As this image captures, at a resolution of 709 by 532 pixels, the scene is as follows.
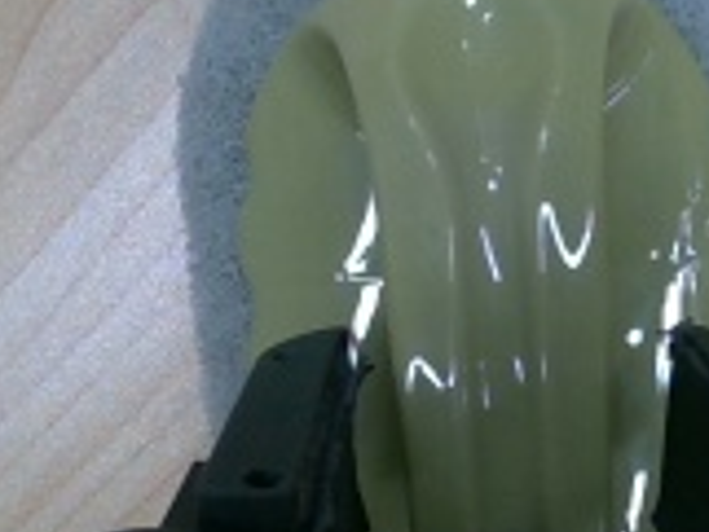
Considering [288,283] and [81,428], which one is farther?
[81,428]

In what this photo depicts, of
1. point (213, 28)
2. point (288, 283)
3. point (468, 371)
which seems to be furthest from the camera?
point (213, 28)

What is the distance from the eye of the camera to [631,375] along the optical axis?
10.5 cm

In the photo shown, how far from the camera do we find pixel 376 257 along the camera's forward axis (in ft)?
0.36

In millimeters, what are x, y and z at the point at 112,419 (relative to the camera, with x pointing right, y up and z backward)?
(-38, -25, -153)

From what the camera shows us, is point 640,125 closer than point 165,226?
Yes

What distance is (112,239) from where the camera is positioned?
0.15m

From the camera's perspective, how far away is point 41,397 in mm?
154

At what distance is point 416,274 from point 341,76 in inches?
1.04

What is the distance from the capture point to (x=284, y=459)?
3.04 inches

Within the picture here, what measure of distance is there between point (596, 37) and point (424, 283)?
0.03 m

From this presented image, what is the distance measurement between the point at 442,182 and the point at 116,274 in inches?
2.79

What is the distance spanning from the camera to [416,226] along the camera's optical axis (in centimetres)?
9.8

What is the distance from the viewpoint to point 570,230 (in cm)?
9.7

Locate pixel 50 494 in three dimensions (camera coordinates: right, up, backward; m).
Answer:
(-0.049, -0.037, -0.156)

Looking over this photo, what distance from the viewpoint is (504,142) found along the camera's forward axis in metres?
0.10

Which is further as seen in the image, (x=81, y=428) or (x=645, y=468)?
(x=81, y=428)

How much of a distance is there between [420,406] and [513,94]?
0.109ft

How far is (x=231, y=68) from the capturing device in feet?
0.48

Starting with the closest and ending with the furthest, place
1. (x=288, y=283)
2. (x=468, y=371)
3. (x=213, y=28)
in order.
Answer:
(x=468, y=371) < (x=288, y=283) < (x=213, y=28)

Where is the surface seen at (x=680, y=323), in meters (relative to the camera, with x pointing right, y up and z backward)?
(0.037, -0.006, -0.105)

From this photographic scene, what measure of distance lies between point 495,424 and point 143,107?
3.15 inches

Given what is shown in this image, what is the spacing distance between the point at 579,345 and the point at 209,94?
0.246 ft
